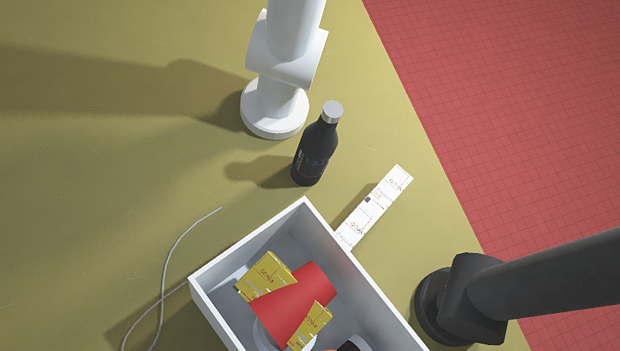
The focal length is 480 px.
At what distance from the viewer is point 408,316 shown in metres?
0.836

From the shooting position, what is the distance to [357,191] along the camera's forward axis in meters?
0.913

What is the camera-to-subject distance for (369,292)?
27.17 inches

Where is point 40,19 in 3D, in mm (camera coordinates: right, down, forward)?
(-523, -303, 933)

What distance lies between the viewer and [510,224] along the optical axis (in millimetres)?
1816

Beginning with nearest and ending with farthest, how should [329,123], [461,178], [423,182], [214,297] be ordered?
[329,123]
[214,297]
[423,182]
[461,178]

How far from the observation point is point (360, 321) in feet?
2.614

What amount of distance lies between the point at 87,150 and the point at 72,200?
0.313 ft

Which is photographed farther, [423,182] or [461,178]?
[461,178]

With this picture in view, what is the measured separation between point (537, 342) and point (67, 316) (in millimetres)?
1516

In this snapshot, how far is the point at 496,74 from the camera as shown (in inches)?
82.63

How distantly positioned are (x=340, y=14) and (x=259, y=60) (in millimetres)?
412

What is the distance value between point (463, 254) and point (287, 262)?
11.52 inches

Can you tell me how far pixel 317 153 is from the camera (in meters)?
0.770

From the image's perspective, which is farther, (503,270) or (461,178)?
(461,178)

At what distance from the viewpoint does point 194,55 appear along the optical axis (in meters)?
0.964

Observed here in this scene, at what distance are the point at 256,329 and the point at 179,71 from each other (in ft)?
1.717

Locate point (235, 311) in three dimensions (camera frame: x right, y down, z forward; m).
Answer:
(-0.121, 0.222, 0.783)

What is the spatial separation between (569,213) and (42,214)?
182.3 centimetres

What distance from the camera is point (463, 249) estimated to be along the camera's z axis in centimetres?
90.6

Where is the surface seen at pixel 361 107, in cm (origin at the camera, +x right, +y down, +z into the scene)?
(10.6, -13.9, 99.0)

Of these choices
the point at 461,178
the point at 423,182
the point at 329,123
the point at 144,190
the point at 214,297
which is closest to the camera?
the point at 329,123
